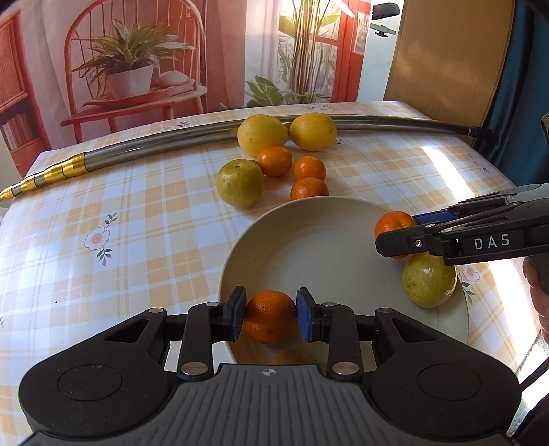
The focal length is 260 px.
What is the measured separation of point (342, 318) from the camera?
9.0 cm

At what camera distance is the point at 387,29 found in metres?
0.685

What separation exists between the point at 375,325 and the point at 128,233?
0.745 ft

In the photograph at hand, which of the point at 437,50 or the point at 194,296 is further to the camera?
the point at 437,50

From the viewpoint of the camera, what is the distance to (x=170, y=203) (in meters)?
0.255

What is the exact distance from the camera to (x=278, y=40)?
0.576 meters

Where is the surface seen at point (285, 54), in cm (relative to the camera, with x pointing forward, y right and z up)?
(61.3, 4.7, 50.9)

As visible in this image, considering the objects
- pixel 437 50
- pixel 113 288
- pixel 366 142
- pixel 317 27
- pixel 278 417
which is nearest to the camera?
pixel 278 417

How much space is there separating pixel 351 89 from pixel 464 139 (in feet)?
1.328

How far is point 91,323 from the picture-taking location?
160 mm

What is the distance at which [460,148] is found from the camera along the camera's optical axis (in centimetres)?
41.7

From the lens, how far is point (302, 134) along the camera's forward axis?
1.010ft

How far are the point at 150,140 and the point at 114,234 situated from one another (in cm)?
14.8

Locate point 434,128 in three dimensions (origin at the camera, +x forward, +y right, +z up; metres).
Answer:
(0.430, 0.349, 0.217)

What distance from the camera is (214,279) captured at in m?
0.199

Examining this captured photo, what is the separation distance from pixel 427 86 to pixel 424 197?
0.497 metres

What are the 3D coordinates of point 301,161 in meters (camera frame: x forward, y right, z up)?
(0.266, 0.034, 0.074)

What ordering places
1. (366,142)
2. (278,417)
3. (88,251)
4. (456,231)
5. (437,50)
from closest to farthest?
(278,417) < (456,231) < (88,251) < (366,142) < (437,50)

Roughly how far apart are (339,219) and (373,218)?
0.033m

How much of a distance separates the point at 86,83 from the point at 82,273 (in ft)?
2.104

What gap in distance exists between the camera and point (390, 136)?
15.63 inches

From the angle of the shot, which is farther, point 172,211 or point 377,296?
point 172,211

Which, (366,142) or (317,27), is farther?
(317,27)
